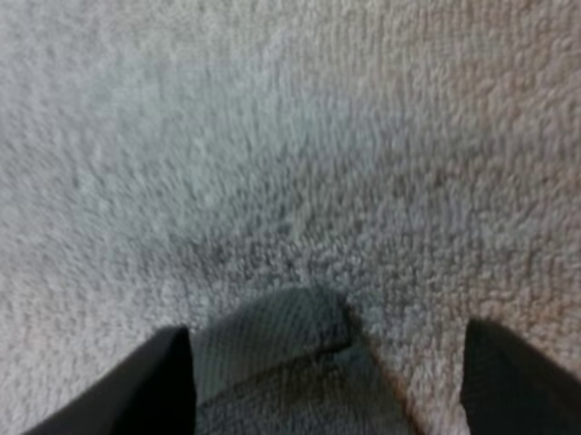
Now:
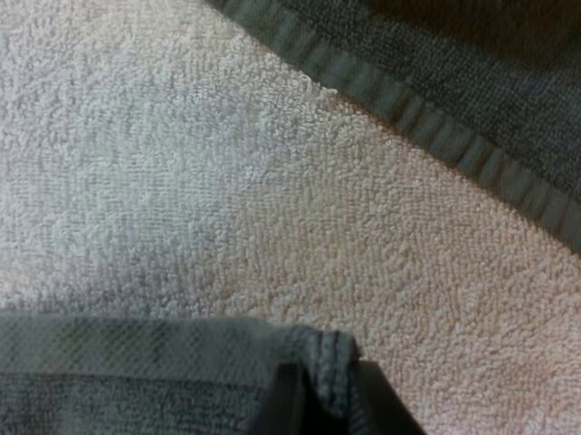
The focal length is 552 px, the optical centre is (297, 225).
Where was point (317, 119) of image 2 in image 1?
out of view
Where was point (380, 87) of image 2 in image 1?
out of view
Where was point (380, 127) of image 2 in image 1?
out of view
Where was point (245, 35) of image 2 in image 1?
out of view
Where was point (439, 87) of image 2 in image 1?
out of view
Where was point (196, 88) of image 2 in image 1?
out of view
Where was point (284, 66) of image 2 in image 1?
out of view
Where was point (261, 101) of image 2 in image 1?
out of view
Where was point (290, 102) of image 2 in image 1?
out of view
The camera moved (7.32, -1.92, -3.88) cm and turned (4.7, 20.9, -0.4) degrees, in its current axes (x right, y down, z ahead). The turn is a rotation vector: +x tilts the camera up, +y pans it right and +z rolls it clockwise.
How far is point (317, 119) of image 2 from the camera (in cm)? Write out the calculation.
In image 1: out of view, so can't triangulate
Estimated depth ≈ 17.7 cm
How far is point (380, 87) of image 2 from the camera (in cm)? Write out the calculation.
In image 1: out of view, so can't triangulate
Estimated depth ≈ 17.7 cm
